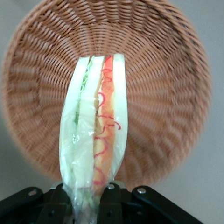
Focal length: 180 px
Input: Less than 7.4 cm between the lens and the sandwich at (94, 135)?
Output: no
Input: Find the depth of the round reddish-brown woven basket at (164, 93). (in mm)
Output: The depth is 278 mm.
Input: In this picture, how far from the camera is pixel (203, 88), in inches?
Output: That's 9.1 in.
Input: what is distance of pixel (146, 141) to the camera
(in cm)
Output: It's about 28.9 cm away.
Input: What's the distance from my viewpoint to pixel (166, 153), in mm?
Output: The depth is 260 mm.
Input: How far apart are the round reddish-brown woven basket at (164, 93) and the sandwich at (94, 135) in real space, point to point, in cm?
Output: roughly 17.7 cm
